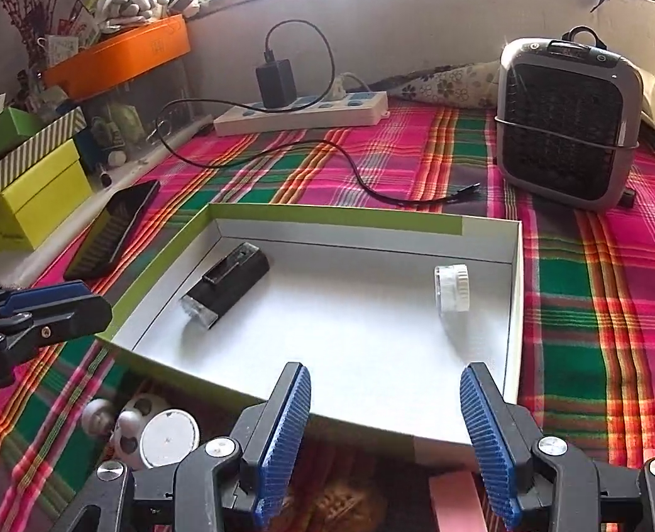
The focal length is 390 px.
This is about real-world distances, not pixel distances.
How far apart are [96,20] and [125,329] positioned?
525 mm

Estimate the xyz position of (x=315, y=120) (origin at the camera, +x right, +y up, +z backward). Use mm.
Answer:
(-20, 193, -493)

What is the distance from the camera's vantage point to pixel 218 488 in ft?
0.224

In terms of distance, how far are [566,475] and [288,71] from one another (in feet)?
1.860

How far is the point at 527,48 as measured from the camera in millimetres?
229

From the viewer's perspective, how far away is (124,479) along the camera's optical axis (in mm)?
66

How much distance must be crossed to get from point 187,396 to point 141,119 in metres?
0.548

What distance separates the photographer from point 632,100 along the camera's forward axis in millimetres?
188

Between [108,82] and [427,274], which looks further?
[108,82]

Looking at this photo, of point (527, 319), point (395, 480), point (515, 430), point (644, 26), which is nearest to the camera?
point (515, 430)

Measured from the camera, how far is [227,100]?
0.669 meters

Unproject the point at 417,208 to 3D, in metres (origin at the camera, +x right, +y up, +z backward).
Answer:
(0.073, 0.048, -0.308)

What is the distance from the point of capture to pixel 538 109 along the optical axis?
0.806 feet

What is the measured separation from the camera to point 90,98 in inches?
20.74

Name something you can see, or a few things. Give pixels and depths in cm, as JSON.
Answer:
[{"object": "orange tray", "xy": [121, 55], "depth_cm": 46.8}]

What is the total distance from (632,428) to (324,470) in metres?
0.156

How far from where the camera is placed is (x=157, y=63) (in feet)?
1.744

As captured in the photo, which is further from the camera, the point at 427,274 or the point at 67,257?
the point at 67,257
